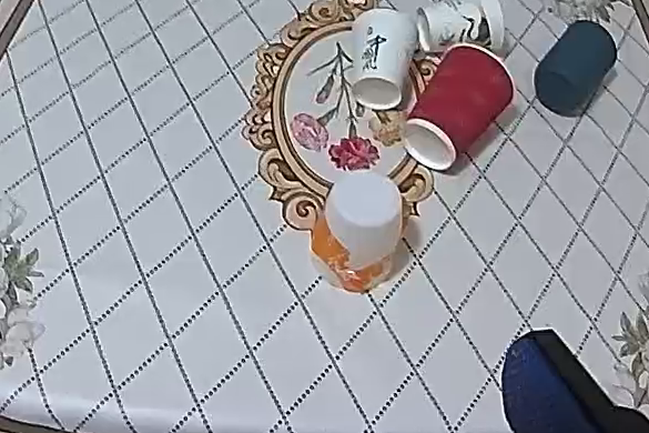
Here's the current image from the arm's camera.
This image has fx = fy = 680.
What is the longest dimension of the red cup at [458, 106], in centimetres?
14 cm
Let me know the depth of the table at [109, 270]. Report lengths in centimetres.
61 cm
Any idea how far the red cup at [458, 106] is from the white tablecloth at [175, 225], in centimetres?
30 cm
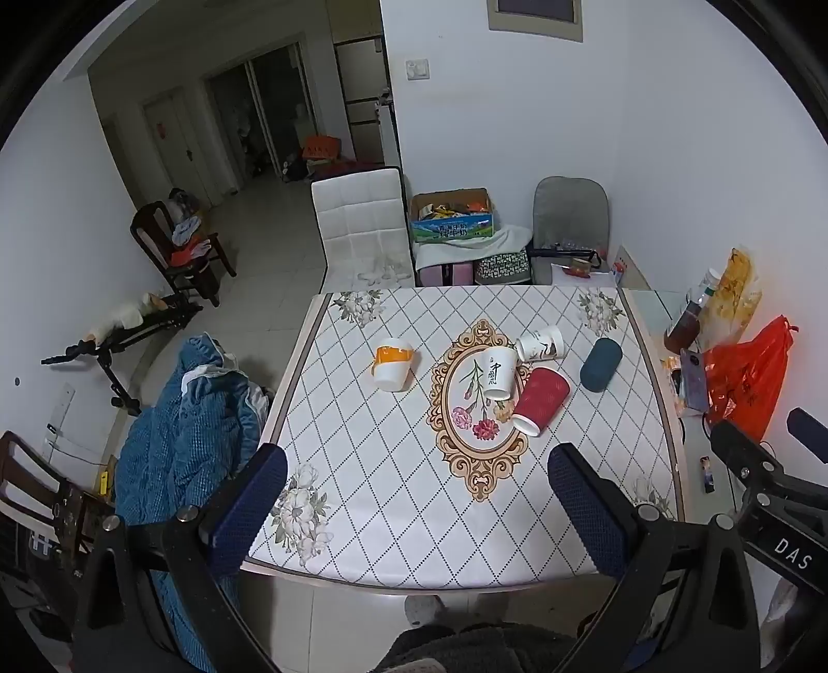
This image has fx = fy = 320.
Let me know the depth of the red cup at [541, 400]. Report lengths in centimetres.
55 cm
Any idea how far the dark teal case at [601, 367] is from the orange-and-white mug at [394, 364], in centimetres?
43 cm
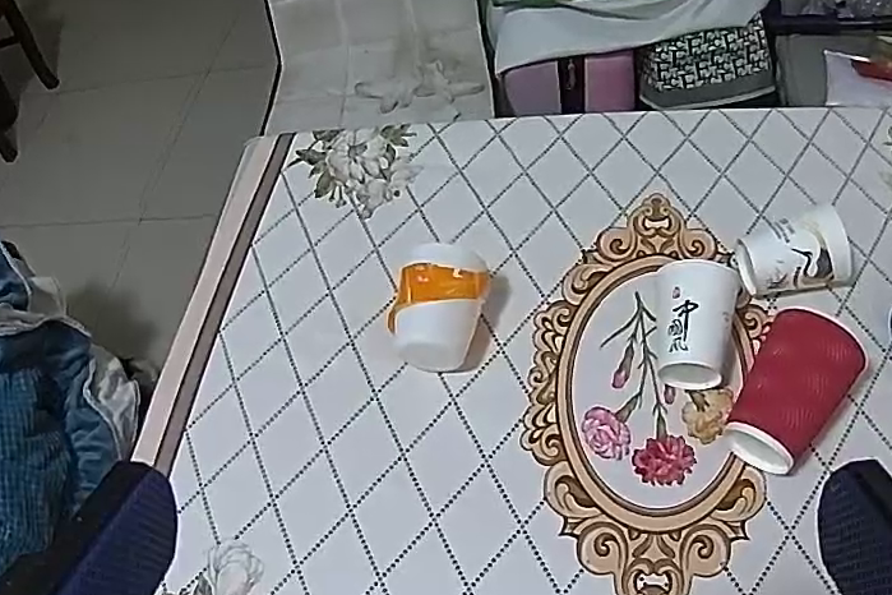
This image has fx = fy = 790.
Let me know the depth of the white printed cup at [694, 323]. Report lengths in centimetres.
62 cm
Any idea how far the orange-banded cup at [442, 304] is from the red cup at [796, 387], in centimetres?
30 cm
